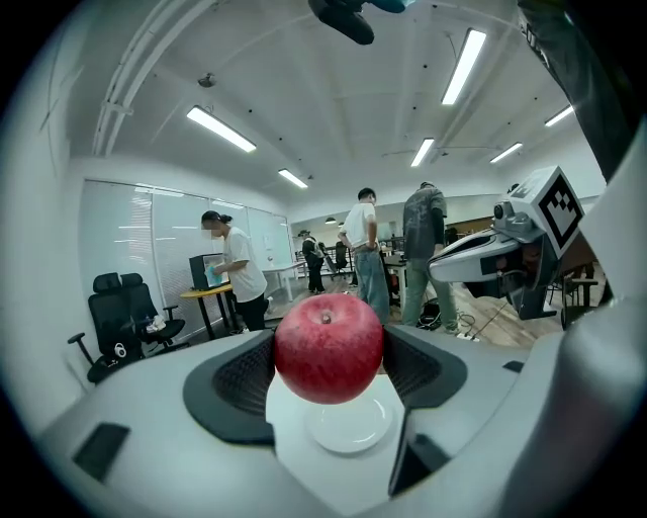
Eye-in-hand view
Given the spot at (368, 157) and the spot at (294, 117), return the one closer to the camera.
the spot at (294, 117)
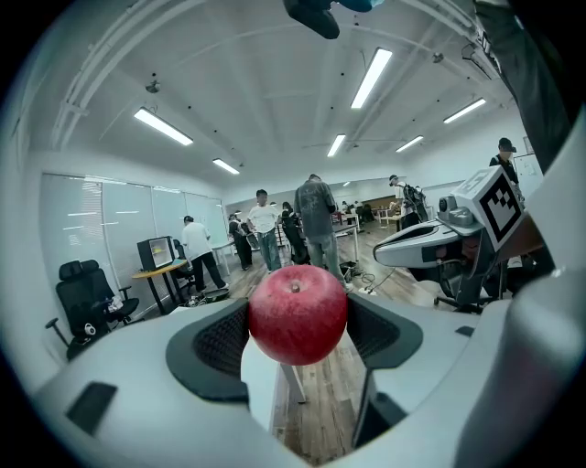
Given the spot at (212, 219) and the spot at (234, 183), return the one closer to the camera.
the spot at (212, 219)
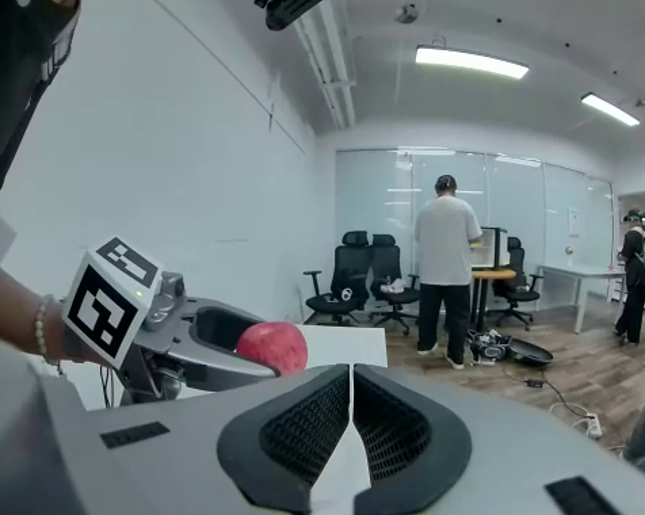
Given the spot at (451, 124) and the spot at (262, 167), return the one closer to the camera.
the spot at (262, 167)
